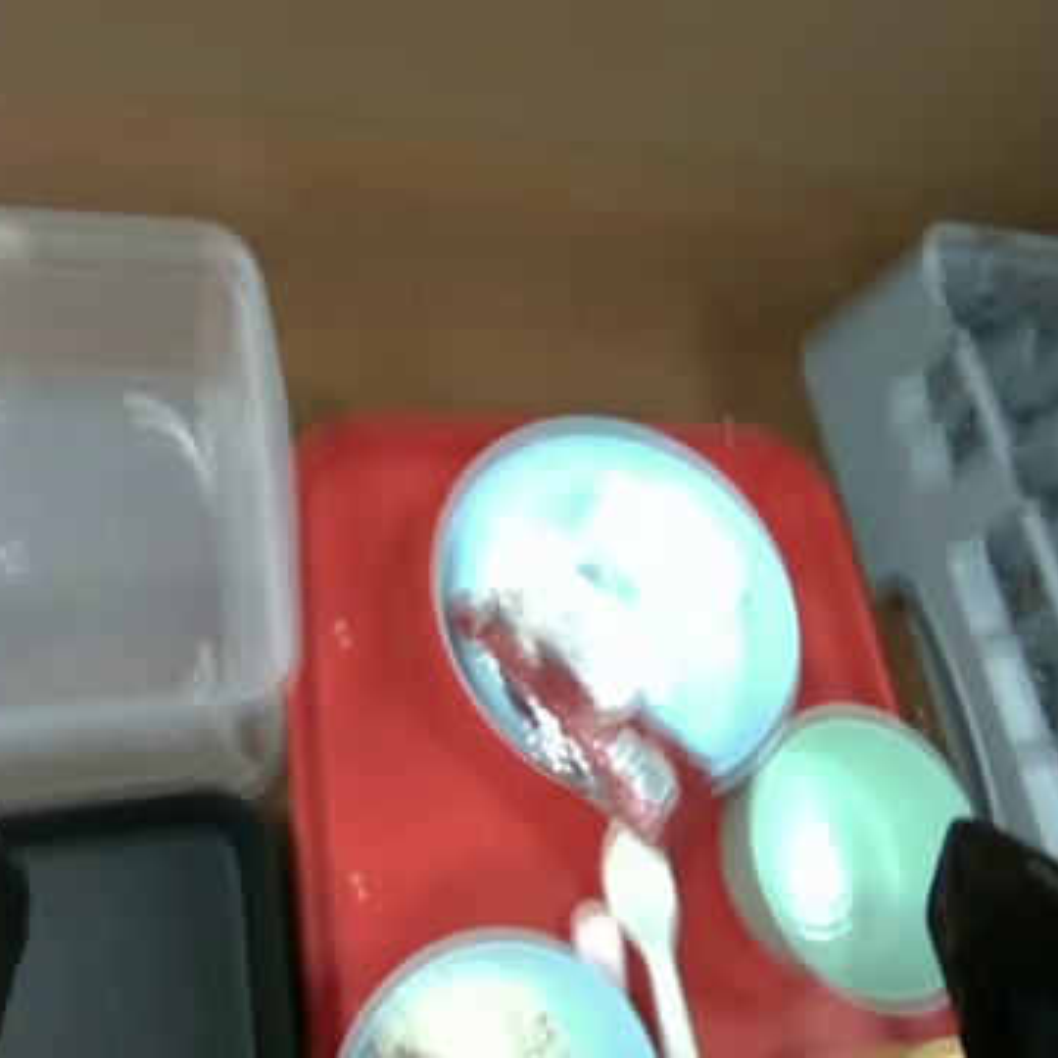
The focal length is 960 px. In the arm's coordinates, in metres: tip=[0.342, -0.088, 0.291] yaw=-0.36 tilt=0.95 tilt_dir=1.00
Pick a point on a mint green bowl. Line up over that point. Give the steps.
Mint green bowl: at (844, 809)
Going straight down, the gripper lands at: (248, 969)
Offset right in the image ≈ 0.271 m
Offset up in the image ≈ 0.073 m
Image right, in the arm's axes = (cos(yaw), sin(yaw)) = (cos(-0.36), sin(-0.36)) = (0.936, -0.352)
Image up, in the arm's axes = (-sin(yaw), cos(yaw)) = (0.352, 0.936)
Move = offset right · image right + offset up · image up = 0.271 · (0.936, -0.352) + 0.073 · (0.352, 0.936) = (0.279, -0.027) m
Goal = tip + move = (0.342, -0.088) + (0.279, -0.027) = (0.621, -0.115) m
Distance to move = √(0.279² + (-0.027)²) = 0.280 m
Already lined up (within 0.02 m)? 0.280 ≥ 0.02, so no
